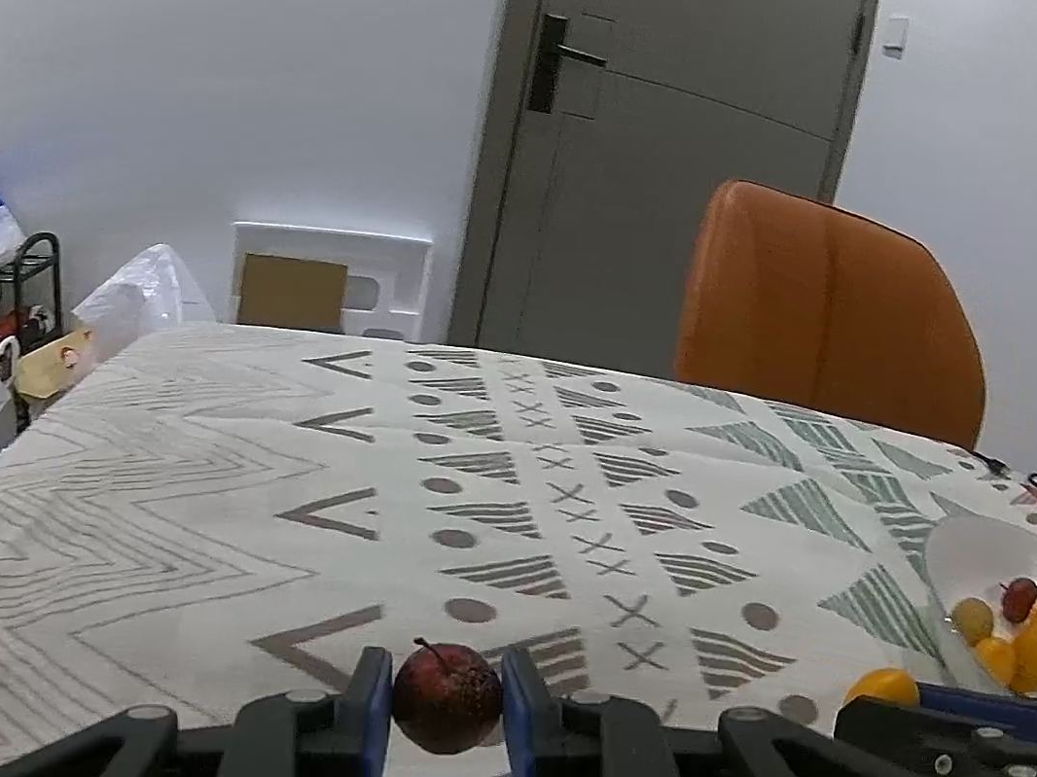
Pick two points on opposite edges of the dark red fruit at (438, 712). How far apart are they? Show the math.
Real span ≈ 2.1 cm
Endpoints: (420, 746), (473, 650)
Apparent span = √((473 − 420)² + (746 − 650)²) = 110 px
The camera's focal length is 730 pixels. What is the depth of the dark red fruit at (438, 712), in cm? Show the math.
Distance = focal length × real span / apparent span = 730 × 2.1 / 110 = 13.9 cm
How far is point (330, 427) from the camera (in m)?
0.370
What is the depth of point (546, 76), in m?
1.399
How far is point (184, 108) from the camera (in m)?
1.397
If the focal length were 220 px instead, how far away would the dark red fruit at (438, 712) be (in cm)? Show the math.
Distance = focal length × real span / apparent span = 220 × 2.1 / 110 = 4.2 cm
